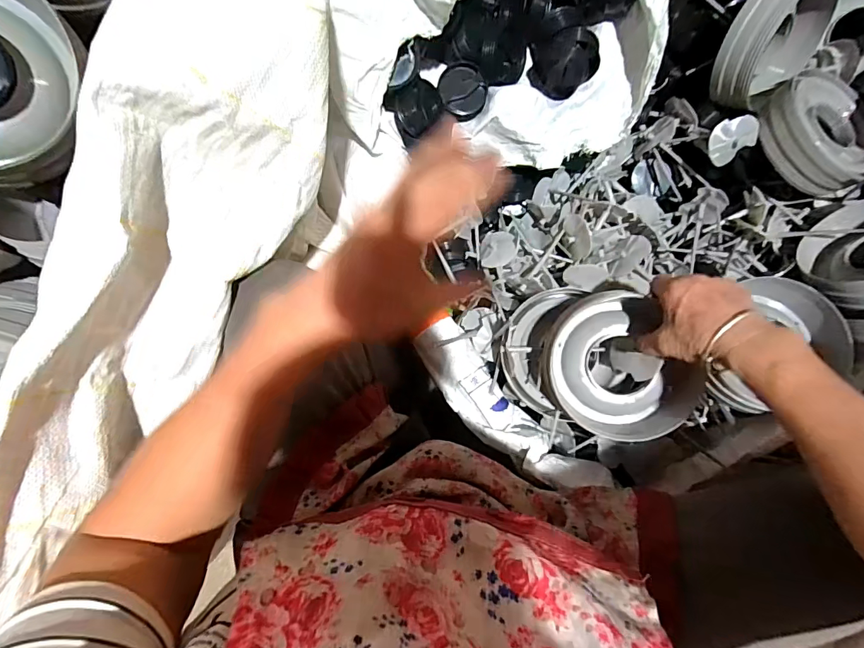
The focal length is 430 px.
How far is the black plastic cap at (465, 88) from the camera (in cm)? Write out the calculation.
Edge pixels: (462, 62), (462, 122)
Real size ≈ 7.9 cm
Size in the image = 122 − 62 = 60 px
Distance = focal length × real size ÷ size in the image = 430 × 7.9 ÷ 60 = 56.6 cm
